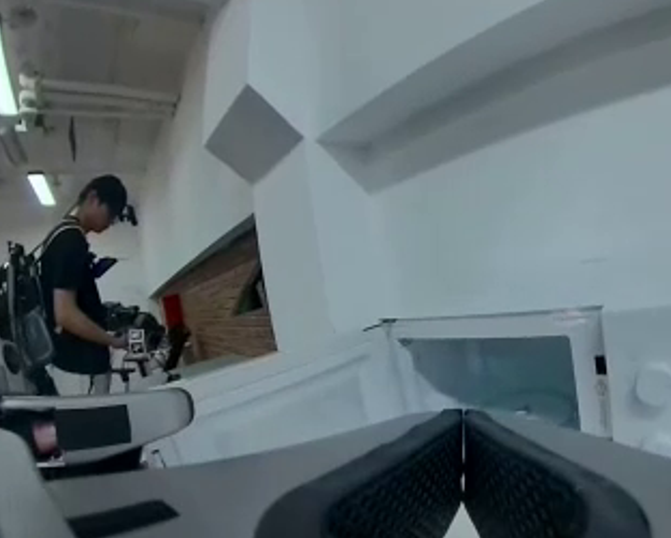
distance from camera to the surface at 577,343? ~274 mm
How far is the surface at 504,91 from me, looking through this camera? ~568 mm
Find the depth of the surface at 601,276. ~452 mm
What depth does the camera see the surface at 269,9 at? ~839 mm
